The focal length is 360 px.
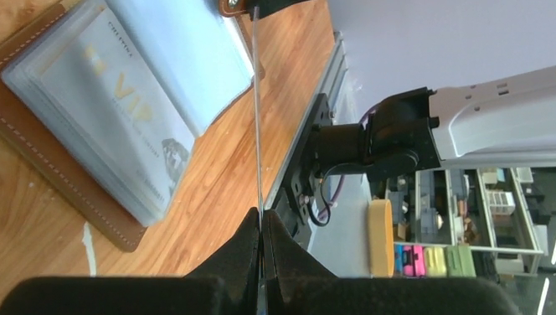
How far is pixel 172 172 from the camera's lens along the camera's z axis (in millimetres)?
194

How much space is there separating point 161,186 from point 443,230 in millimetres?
4617

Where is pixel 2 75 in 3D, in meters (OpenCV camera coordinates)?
(-0.095, -0.028, 0.121)

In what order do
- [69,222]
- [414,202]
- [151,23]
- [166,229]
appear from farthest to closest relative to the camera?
[414,202], [166,229], [151,23], [69,222]

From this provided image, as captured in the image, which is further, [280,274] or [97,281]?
[280,274]

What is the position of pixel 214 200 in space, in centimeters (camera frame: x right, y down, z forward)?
(-4.5, 3.1, 25.6)

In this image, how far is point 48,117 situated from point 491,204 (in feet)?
16.550

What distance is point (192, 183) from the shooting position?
233 mm

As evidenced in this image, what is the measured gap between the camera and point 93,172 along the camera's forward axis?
152 mm

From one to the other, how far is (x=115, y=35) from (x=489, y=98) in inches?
13.37

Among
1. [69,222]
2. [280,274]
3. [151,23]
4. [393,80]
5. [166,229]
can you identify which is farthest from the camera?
[393,80]

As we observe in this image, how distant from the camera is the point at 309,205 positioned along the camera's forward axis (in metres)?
0.420

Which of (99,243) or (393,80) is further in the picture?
(393,80)

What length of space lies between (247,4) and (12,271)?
0.183m

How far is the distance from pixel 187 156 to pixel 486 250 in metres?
4.546

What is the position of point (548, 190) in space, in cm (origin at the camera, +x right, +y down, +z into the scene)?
(328.5, 40.5, 443.9)

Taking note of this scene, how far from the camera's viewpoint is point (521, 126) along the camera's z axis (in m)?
0.347

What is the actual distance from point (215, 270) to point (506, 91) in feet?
1.210

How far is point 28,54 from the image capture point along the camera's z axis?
0.415 ft

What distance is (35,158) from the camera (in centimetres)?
13.4

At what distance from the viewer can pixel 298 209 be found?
39.7cm

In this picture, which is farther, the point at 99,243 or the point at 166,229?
the point at 166,229

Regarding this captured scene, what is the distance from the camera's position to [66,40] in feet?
0.455
